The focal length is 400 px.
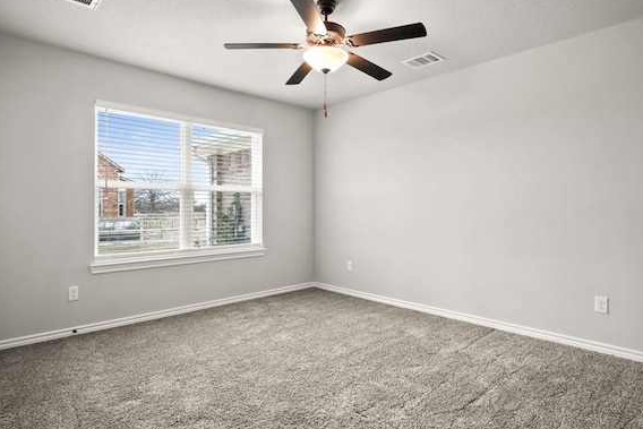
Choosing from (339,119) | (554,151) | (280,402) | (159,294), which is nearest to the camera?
(280,402)

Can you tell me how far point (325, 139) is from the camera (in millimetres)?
5282

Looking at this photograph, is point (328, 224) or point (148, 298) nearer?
point (148, 298)

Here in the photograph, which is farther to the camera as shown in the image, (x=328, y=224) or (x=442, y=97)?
(x=328, y=224)

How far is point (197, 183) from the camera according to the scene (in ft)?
14.2

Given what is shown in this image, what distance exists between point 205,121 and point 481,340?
11.3 feet

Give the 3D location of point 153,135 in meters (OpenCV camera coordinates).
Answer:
(-1.68, -0.79, 3.99)

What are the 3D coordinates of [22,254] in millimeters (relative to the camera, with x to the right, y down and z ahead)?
(-2393, 317, 3164)

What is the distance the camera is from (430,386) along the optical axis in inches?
97.9

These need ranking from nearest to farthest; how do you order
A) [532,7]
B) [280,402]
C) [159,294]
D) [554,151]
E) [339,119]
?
[280,402]
[532,7]
[554,151]
[159,294]
[339,119]

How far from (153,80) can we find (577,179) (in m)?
3.87

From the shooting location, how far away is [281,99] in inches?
192

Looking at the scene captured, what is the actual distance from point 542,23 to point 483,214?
1.62 metres

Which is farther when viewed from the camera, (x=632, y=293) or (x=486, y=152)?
(x=486, y=152)

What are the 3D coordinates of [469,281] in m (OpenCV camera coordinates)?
(1.42, 0.64, 3.91)

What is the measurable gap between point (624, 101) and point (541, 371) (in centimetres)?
205

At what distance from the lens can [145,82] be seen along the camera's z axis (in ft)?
12.6

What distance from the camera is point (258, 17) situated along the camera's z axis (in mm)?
2828

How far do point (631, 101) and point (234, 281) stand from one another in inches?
156

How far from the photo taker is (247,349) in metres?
3.12

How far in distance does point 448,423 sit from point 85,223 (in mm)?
3234

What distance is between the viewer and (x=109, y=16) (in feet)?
9.15

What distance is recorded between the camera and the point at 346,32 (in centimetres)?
309
